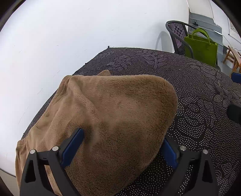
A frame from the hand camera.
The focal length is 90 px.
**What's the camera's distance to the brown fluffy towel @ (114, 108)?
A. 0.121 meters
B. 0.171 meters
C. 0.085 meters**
A

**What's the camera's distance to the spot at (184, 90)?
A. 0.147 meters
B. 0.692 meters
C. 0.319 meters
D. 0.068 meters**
A

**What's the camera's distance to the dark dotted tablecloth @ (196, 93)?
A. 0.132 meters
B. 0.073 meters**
A

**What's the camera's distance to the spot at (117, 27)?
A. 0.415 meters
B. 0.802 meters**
A

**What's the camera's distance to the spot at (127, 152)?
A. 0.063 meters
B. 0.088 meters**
B

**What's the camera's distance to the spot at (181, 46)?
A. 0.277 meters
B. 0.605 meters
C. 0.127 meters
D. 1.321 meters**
B

